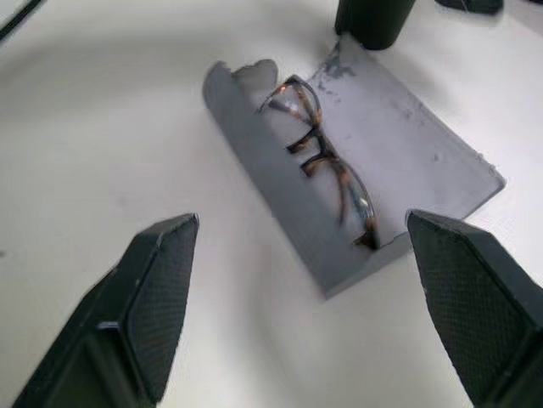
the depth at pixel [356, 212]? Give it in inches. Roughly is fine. Approx. 7 in
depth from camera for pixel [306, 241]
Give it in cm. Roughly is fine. Approx. 16 cm
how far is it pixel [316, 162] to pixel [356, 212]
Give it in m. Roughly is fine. Approx. 0.04 m
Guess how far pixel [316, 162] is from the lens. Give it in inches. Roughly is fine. Approx. 7 in
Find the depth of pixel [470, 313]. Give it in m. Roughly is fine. Approx. 0.07 m
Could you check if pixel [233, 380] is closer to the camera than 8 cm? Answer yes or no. No
